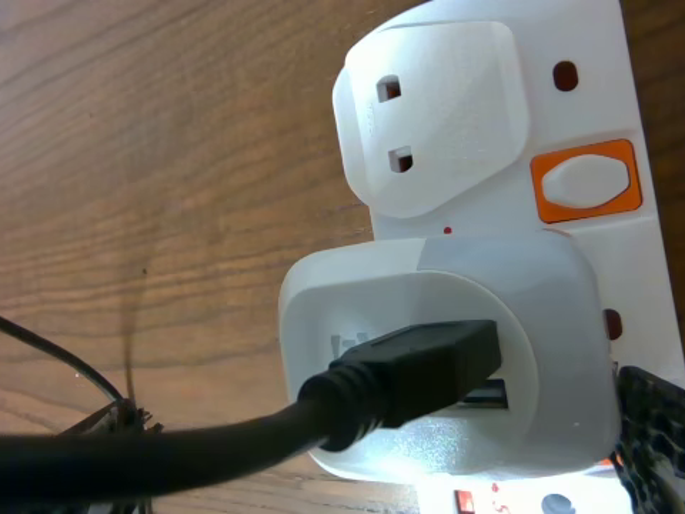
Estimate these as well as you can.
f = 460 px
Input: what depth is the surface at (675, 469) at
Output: 7.1 centimetres or so.
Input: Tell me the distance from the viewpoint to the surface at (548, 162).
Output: It's roughly 10.1 centimetres from the lens.
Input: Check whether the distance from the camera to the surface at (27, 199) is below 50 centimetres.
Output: Yes
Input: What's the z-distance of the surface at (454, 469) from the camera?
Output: Close to 8.3 centimetres.
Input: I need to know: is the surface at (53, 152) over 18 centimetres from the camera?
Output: Yes
